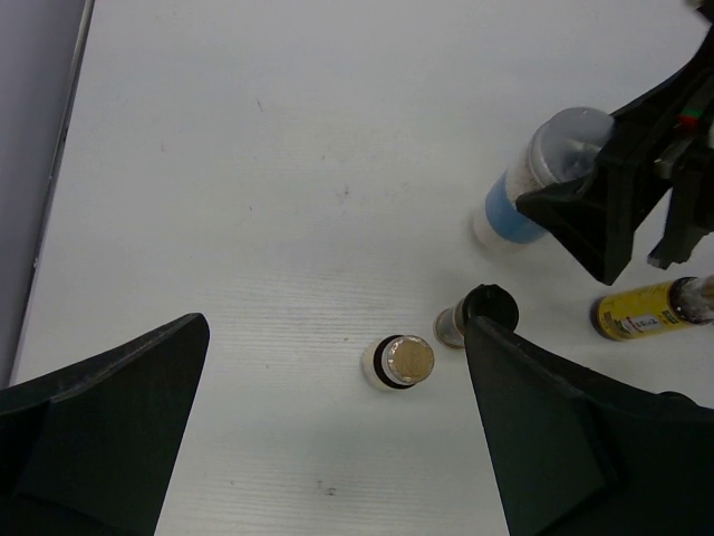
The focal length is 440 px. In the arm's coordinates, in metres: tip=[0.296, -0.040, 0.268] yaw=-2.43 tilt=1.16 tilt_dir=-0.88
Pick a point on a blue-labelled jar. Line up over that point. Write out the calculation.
Blue-labelled jar: at (524, 184)
Where the gripper would land: (331, 371)
Gap right in the image ~ 0.121 m
Gap up in the image ~ 0.108 m
Image right, in the arm's axes = (cos(yaw), sin(yaw)) = (cos(-2.43), sin(-2.43)) = (-0.757, -0.653)
Image up, in the arm's axes = (-sin(yaw), cos(yaw)) = (0.653, -0.757)
Move = gap right * image right + gap up * image up = 0.121 * (-0.757, -0.653) + 0.108 * (0.653, -0.757) = (-0.021, -0.161) m
Target = tip + move = (0.296, -0.040) + (-0.021, -0.161) = (0.275, -0.201) m
Length of the move = sqrt((-0.021)**2 + (-0.161)**2) = 0.162 m
Lined up before the move (within 0.02 m)? 0.162 >= 0.02, so no
